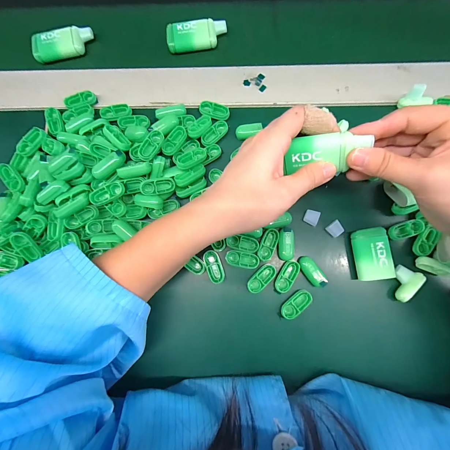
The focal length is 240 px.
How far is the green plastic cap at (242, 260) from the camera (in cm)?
24.8
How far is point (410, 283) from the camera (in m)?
0.23
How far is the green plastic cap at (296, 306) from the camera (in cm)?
24.3
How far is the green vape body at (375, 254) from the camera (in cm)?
24.4
